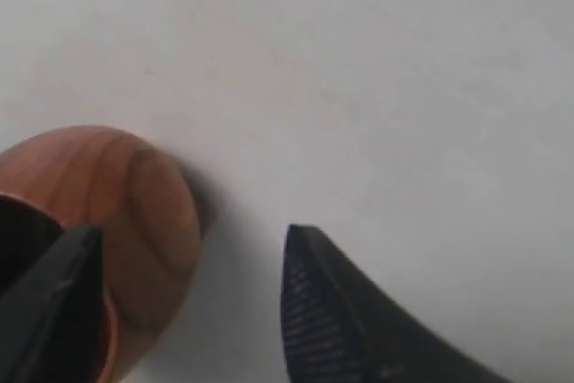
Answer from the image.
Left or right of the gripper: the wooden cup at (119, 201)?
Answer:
left
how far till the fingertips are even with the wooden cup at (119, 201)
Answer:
4.1 cm
